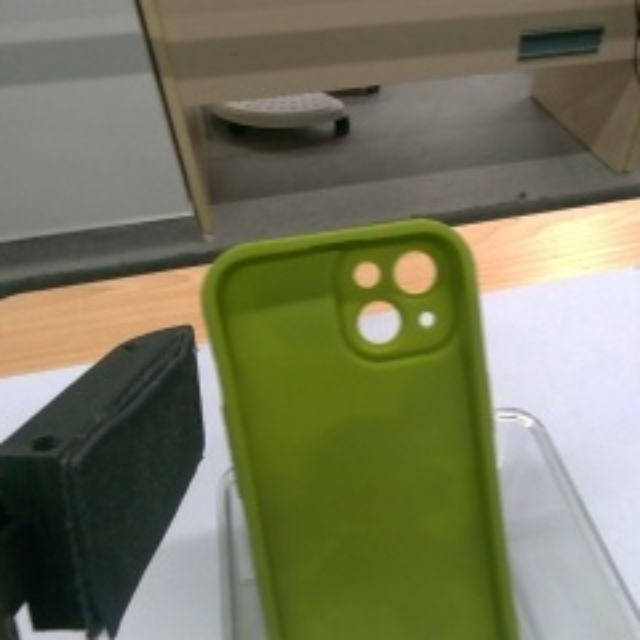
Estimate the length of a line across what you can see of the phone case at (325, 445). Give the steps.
Physical size ≈ 7.6 cm
Endpoints: (232, 456), (491, 426)
Size in the image = √((491 − 232)² + (456 − 426)²) = 261 px
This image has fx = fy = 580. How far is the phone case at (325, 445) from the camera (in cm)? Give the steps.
Depth = focal length × physical size / size in the image = 580 × 7.6 / 261 = 16.9 cm
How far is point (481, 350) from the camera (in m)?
0.171
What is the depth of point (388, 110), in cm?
196.3
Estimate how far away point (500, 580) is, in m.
0.178
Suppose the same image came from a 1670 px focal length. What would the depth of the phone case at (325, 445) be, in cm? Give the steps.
Depth = focal length × physical size / size in the image = 1670 × 7.6 / 261 = 48.6 cm
